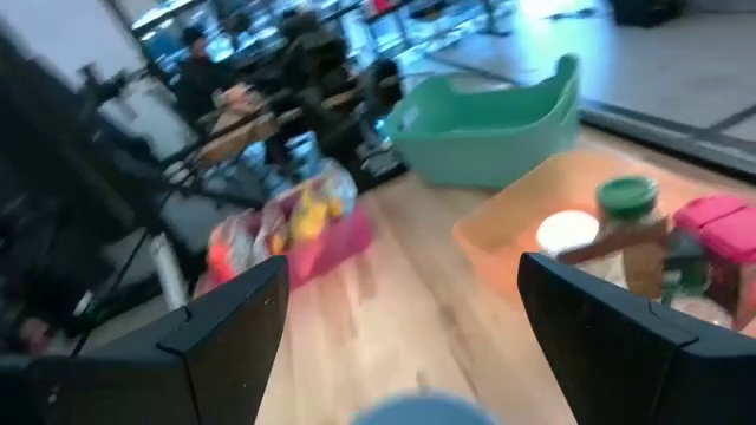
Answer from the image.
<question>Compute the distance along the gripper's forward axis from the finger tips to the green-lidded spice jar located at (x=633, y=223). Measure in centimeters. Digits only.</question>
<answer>14.9</answer>
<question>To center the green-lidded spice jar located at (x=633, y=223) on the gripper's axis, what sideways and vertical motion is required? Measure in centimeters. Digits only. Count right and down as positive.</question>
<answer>[+16.7, +4.7]</answer>
